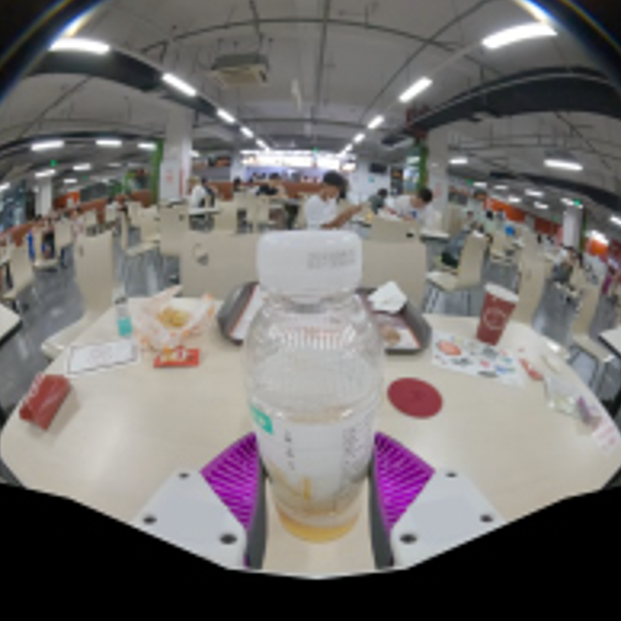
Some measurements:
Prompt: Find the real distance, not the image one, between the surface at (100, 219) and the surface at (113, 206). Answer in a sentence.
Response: distance from the surface at (100, 219) to the surface at (113, 206) is roughly 0.57 metres

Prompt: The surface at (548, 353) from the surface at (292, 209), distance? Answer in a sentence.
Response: The distance from the surface at (548, 353) to the surface at (292, 209) is 4.68 metres.

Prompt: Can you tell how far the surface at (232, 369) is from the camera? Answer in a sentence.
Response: The distance between the lens and the surface at (232, 369) is 0.43 metres.

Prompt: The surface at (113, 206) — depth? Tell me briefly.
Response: The camera depth at the surface at (113, 206) is 5.11 metres.

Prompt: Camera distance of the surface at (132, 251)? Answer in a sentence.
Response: In this image, the depth of the surface at (132, 251) is roughly 2.40 metres.

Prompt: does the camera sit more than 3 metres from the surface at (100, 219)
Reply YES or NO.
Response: YES

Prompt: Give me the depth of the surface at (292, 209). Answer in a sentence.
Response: The range from the camera to the surface at (292, 209) is 4.70 metres.

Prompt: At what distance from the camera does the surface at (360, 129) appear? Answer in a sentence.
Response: From the lens, the surface at (360, 129) is about 6.53 metres away.

